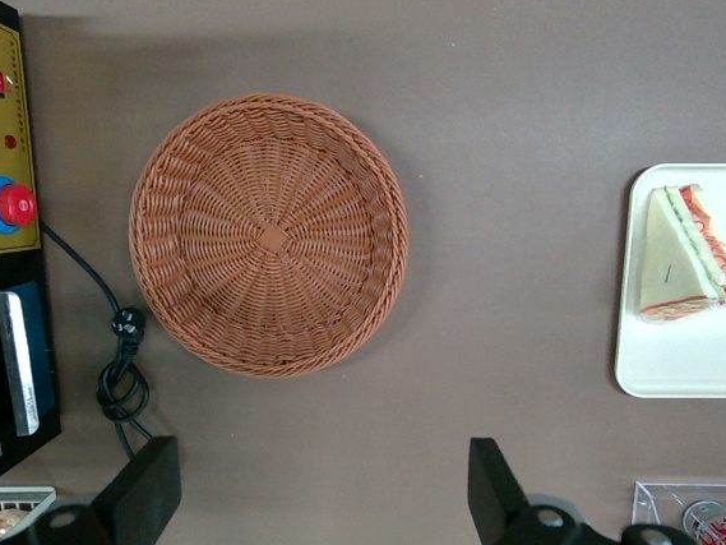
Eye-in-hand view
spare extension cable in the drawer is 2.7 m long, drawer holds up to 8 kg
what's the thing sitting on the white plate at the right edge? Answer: It's a triangular sandwich.
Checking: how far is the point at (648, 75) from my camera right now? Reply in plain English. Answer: 0.527 m, roughly.
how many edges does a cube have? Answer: 12 edges
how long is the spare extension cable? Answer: The spare extension cable is 2.7 m long.
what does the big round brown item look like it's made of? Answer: It looks like woven wicker or a similar wicker-style material.
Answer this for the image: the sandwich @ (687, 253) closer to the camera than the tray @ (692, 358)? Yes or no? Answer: yes
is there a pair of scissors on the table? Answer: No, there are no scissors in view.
